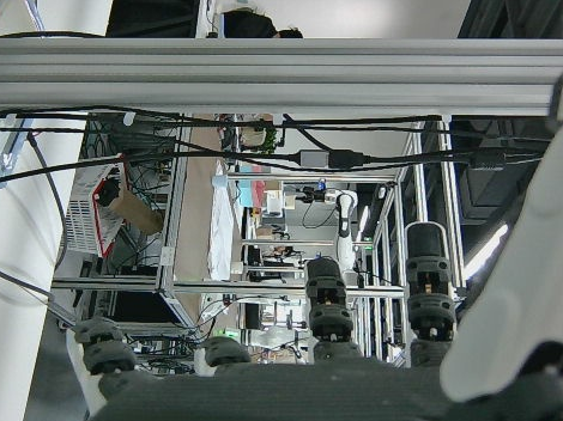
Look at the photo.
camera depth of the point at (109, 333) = 20.4 cm.
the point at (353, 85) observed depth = 47.6 cm.
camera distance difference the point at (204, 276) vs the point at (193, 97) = 246.0 cm.
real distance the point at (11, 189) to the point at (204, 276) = 198.8 cm.
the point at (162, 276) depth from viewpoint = 219.2 cm.
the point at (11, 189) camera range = 99.2 cm.
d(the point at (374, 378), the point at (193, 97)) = 40.4 cm.
